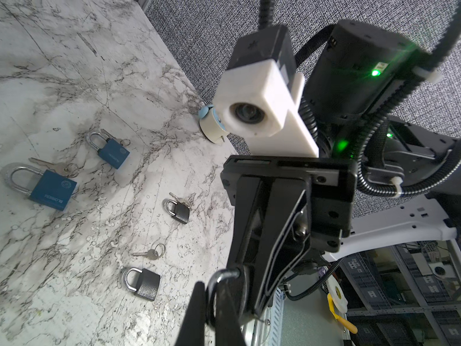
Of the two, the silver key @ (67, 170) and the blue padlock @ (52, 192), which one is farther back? silver key
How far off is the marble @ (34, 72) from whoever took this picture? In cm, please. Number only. 28.0
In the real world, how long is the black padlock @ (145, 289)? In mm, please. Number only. 48
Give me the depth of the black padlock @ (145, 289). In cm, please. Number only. 26.0
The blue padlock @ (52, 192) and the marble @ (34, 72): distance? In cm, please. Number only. 17.9
